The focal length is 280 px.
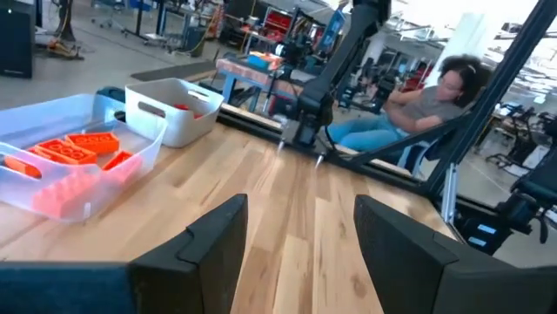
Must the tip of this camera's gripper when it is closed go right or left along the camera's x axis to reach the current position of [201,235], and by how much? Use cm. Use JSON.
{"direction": "left", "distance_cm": 3.0}

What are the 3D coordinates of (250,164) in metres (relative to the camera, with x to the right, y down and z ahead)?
(-0.063, 0.010, 0.592)

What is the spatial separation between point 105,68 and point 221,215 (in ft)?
13.376

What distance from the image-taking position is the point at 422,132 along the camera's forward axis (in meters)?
0.690

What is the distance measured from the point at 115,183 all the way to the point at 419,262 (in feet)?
1.230

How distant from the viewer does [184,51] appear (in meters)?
4.726

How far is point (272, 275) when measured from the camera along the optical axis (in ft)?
1.133

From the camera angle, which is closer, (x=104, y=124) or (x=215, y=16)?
(x=104, y=124)

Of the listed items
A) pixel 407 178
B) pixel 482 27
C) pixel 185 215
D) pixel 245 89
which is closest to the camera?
pixel 185 215

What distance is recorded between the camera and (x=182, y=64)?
4.462m

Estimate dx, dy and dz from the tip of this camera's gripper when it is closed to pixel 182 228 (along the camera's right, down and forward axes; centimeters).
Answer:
(-13.7, 7.1, 25.5)

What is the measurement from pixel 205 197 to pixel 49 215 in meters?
0.192

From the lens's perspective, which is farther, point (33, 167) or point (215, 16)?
point (215, 16)

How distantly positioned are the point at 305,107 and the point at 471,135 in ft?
1.328

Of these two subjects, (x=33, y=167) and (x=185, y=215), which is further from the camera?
(x=185, y=215)

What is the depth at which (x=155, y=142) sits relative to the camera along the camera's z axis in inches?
16.66

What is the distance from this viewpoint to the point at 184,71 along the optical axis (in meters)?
4.130

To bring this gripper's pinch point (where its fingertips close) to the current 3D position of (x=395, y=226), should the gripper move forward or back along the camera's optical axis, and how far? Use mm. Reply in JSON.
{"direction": "back", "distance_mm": 31}

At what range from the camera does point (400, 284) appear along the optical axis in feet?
0.251

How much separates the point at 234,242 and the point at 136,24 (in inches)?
237.37

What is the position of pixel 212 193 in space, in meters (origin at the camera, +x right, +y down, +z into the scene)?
(-0.109, 0.054, 0.456)

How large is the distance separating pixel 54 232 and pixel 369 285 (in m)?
0.385

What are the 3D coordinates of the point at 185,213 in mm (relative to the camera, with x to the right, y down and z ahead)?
(-132, 75, 393)

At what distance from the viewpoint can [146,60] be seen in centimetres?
425.8

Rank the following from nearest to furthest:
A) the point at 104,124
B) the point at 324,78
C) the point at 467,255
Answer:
the point at 467,255 → the point at 104,124 → the point at 324,78

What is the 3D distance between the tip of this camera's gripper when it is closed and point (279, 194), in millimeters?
415

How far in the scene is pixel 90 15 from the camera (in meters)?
4.929
